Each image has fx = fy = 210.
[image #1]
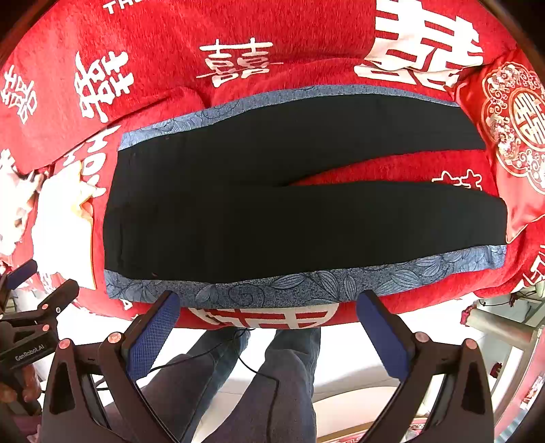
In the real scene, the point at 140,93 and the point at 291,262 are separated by 50.5 centimeters, point to point.
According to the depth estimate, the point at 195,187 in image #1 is 31.8 centimeters from the camera.
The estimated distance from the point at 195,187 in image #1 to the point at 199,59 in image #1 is 30.4 centimeters.
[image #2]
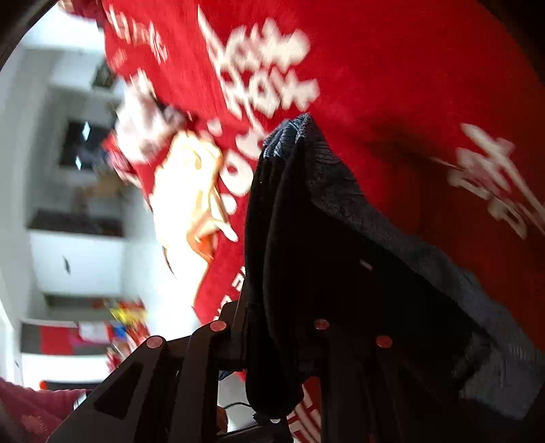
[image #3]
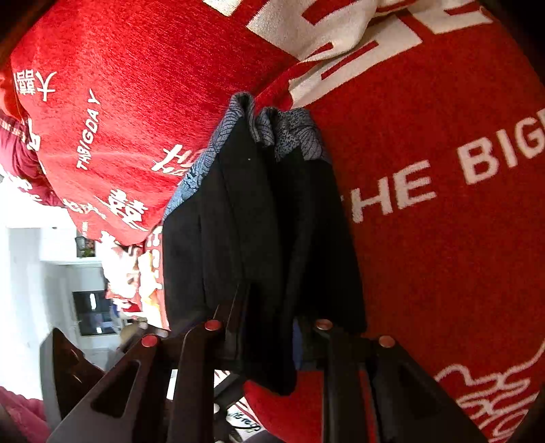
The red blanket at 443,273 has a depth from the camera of 8.8 centimeters.
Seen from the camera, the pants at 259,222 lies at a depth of 12.7 centimeters.
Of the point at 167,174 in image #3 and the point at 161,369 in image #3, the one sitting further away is the point at 167,174 in image #3.
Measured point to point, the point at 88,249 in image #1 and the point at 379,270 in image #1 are 56.3 centimeters apart.
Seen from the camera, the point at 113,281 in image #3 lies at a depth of 116.4 centimeters.
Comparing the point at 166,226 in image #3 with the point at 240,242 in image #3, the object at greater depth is the point at 166,226 in image #3.
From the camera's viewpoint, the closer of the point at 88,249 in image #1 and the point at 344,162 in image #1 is the point at 344,162 in image #1.
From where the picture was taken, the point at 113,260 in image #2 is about 339.0 centimeters away.
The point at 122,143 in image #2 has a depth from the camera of 82.2 centimeters.
